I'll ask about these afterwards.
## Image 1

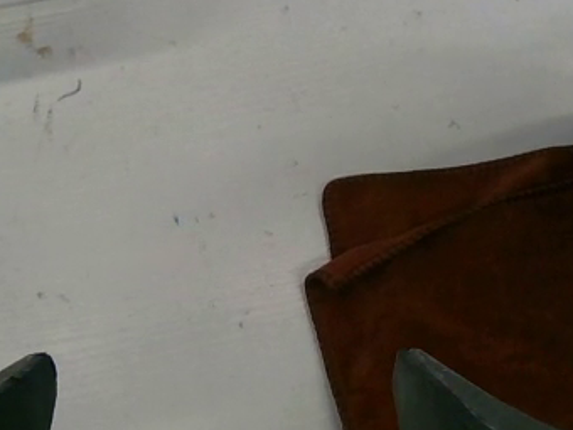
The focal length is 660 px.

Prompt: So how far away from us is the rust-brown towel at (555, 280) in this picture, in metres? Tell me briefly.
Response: Estimated at 0.341 m.

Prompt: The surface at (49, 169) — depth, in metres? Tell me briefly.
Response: 0.338 m from the camera.

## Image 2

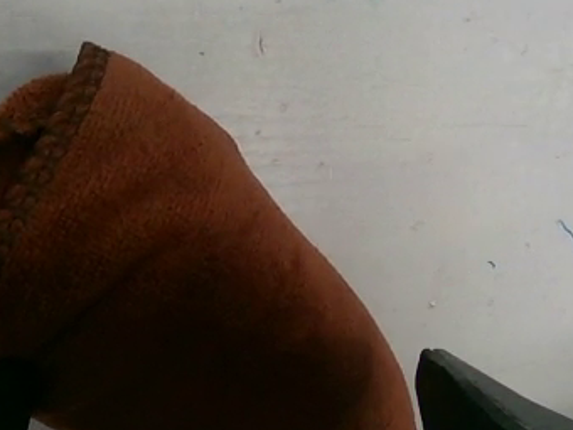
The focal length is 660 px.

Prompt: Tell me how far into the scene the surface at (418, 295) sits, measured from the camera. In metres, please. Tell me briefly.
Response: Maybe 0.250 m.

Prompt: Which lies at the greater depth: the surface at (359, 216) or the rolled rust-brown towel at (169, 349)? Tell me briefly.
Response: the surface at (359, 216)

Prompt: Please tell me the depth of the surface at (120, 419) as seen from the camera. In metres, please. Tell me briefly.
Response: 0.130 m.

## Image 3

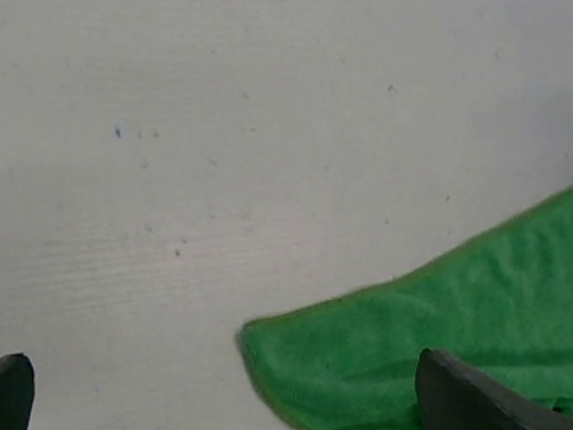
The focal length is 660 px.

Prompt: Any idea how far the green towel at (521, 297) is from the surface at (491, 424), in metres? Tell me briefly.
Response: Just about 0.295 m.

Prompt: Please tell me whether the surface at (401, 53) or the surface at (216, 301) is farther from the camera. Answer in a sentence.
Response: My answer is the surface at (401, 53).

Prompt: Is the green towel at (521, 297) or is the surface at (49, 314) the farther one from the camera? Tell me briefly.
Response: Looks like the green towel at (521, 297).

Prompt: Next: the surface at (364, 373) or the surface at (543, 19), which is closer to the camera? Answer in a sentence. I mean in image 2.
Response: The surface at (364, 373) is closer to the camera.

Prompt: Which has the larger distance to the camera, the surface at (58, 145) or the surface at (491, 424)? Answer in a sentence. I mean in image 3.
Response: The surface at (58, 145) is further.

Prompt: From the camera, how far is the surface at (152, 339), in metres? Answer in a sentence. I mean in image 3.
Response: It's about 0.294 m away.

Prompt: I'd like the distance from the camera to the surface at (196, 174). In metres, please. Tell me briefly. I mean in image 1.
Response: Approximately 0.345 m.

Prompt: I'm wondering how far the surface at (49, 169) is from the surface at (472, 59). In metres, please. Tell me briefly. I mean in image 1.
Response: ~0.239 m

